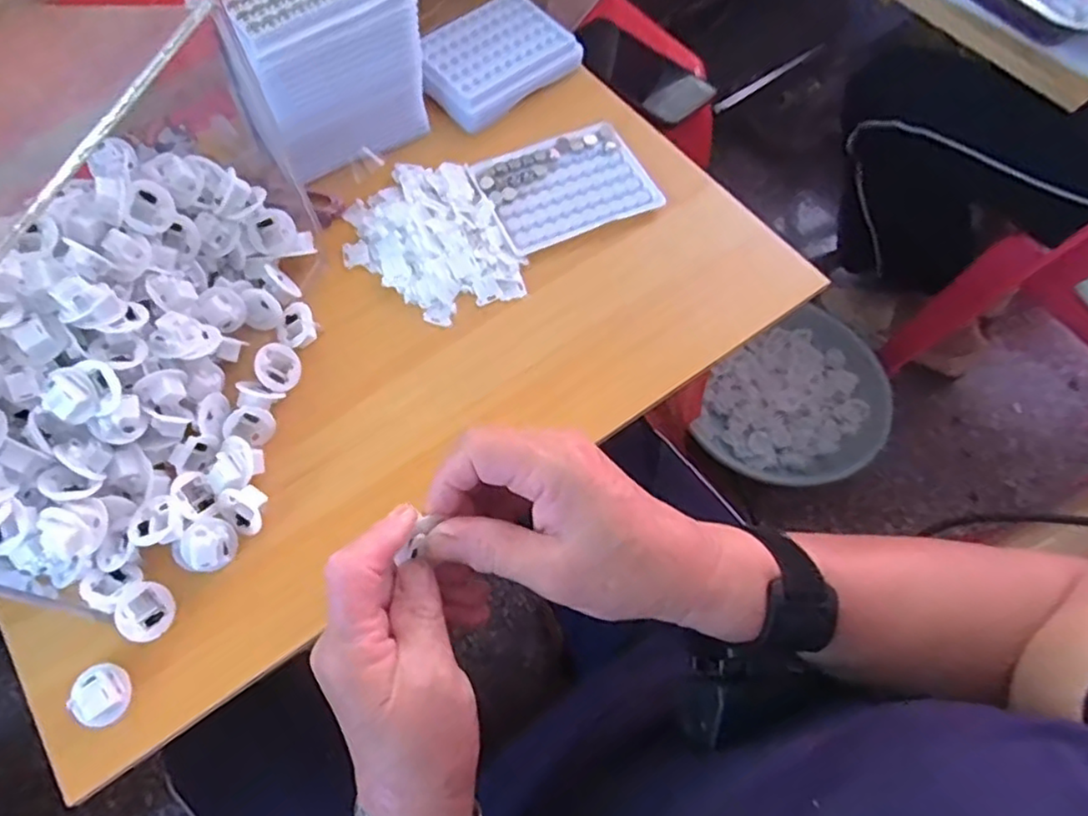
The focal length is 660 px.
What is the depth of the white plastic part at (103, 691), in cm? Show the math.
Edges: (68, 695), (132, 695)
Physical size ≈ 3.7 cm
Size in the image = 132 - 68 = 64 px
Depth = focal length × physical size / size in the image = 660 × 3.7 / 64 = 38.2 cm
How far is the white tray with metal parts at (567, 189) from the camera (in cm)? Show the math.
Edges: (495, 211), (638, 161)
Physical size ≈ 12.1 cm
Size in the image = √((638 - 495)² + (211 - 161)²) = 151 px
Depth = focal length × physical size / size in the image = 660 × 12.1 / 151 = 52.9 cm
